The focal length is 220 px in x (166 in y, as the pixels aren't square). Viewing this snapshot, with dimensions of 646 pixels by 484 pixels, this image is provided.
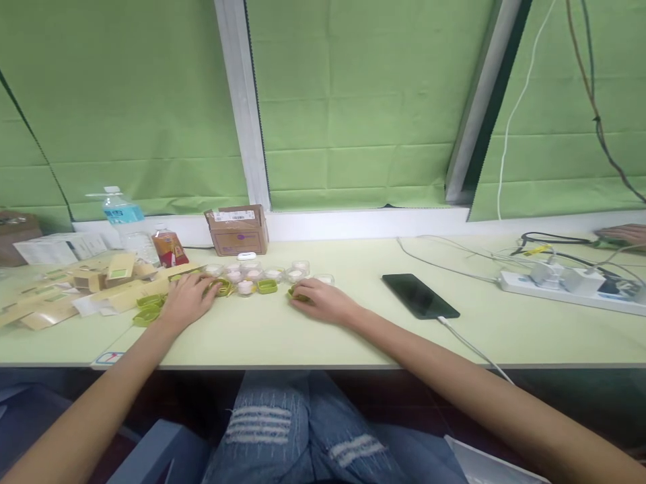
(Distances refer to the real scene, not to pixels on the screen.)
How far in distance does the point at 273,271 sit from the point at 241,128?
651 mm

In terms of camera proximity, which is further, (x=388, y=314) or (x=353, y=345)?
(x=388, y=314)

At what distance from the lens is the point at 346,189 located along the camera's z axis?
35.22 inches

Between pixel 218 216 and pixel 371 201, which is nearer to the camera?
pixel 218 216

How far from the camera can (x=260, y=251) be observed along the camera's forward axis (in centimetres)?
72.0

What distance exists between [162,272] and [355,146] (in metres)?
0.826

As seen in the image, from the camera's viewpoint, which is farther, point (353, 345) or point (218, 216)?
point (218, 216)

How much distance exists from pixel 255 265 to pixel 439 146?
875mm

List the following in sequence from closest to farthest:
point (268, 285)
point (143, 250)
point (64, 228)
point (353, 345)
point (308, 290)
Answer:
1. point (353, 345)
2. point (308, 290)
3. point (268, 285)
4. point (143, 250)
5. point (64, 228)

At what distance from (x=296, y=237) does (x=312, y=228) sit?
86 mm

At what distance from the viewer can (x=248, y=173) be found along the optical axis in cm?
77.3

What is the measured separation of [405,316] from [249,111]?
2.895 ft

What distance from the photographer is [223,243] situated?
67.7 cm

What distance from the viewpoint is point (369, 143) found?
79.4cm

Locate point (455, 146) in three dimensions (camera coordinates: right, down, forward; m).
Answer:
(0.471, -0.463, 0.849)

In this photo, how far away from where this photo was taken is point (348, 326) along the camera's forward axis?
0.360 m

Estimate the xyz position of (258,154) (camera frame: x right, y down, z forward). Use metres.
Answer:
(-0.235, -0.417, 0.739)

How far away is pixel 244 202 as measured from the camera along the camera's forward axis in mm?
903

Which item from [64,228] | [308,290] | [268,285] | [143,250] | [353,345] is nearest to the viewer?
[353,345]

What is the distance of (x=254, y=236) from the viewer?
2.249 ft

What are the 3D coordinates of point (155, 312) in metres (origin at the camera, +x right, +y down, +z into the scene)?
(-0.344, 0.192, 0.400)

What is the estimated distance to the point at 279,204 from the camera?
0.887 m

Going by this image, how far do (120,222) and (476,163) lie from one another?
120.7 cm
